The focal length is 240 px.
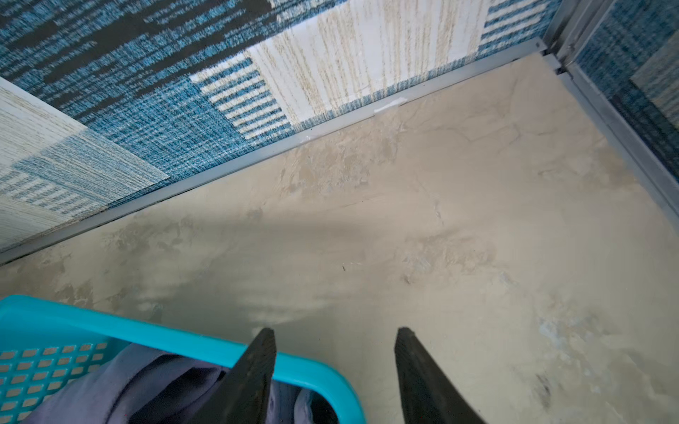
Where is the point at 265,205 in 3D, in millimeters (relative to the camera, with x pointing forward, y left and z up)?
(303, 89, 6)

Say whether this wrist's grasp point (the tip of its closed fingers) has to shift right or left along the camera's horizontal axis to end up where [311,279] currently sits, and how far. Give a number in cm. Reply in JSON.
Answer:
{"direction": "left", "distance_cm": 2.6}

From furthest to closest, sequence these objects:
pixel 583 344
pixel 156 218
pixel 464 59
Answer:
pixel 156 218 > pixel 464 59 > pixel 583 344

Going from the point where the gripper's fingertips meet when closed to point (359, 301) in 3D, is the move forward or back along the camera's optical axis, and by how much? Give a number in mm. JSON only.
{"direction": "forward", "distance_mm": 143}

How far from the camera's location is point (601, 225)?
0.677ft

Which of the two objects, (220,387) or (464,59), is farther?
(464,59)

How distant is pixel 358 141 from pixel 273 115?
0.121 m

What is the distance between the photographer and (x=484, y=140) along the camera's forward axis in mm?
255

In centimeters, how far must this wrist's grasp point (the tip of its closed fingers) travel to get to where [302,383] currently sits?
5.5

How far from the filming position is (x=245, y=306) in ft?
0.883

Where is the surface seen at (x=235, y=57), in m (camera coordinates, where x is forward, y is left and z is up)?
(0.249, 0.104, 0.150)

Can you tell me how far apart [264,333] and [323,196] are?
8.04 inches

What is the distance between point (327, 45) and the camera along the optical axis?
0.257 meters

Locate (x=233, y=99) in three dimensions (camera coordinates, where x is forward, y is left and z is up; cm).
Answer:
(29.0, 12.4, 12.5)

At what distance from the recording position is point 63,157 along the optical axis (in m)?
0.309

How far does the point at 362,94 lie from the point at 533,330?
0.972 feet

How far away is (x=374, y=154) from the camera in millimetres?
284

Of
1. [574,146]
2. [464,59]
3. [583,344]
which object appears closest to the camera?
[583,344]

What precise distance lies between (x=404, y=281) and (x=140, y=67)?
33.0 cm

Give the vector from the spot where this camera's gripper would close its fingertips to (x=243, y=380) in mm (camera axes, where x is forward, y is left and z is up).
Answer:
(-27, 27, 5)

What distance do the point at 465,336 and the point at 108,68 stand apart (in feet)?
1.346

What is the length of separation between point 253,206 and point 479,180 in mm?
262

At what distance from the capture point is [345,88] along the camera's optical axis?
30.6 centimetres

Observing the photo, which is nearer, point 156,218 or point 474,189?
point 474,189

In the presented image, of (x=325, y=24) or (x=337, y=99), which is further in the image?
(x=337, y=99)

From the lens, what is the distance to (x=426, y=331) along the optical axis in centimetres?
21.6

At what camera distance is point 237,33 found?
0.231 metres
